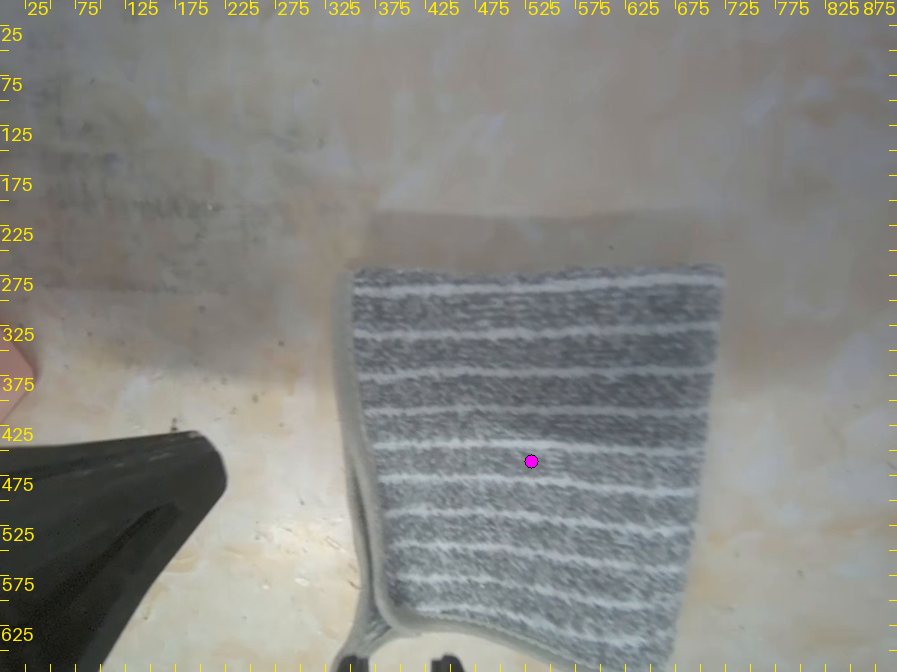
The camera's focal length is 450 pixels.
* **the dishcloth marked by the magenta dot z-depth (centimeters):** 15.5
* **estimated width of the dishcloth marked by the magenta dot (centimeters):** 12.4
